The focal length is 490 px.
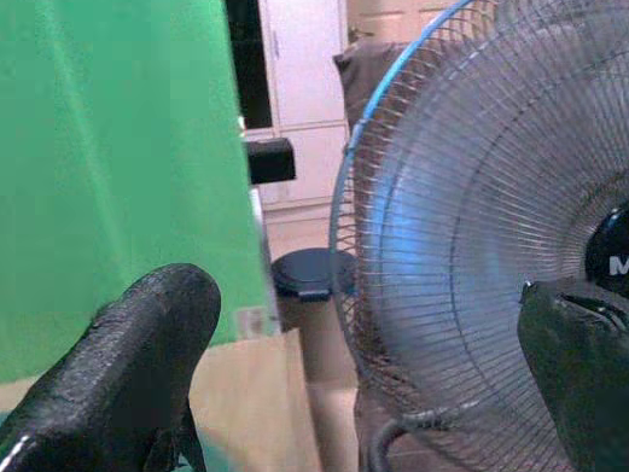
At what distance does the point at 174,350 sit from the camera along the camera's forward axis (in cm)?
8.0

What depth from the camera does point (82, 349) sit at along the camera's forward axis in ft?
0.22

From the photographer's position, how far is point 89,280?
1.043 feet

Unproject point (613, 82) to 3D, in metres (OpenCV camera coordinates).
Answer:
(0.190, -0.097, 0.308)

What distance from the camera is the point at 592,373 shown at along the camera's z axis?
0.07 m

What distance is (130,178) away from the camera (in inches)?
11.70

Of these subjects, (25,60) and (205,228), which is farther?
(205,228)

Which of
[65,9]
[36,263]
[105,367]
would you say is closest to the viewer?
[105,367]

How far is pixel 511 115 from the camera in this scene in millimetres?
325

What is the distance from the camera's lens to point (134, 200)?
0.993ft

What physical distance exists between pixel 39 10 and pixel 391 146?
0.23m

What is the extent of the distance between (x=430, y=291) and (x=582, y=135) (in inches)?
5.82

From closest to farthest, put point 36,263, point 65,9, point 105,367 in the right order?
1. point 105,367
2. point 65,9
3. point 36,263

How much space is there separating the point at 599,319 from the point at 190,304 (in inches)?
2.71

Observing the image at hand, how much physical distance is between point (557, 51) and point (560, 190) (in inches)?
3.52

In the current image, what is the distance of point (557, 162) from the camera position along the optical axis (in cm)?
32.5

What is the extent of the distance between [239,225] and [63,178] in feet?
0.35

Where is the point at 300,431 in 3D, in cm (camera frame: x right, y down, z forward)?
(-0.8, 11.1, 27.5)

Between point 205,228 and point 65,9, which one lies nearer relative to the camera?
point 65,9

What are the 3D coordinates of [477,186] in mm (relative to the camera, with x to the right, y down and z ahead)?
(114, -34, 343)

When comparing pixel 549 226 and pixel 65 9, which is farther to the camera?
pixel 549 226

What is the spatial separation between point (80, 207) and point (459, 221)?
251 mm

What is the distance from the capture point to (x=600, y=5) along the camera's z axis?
0.30m
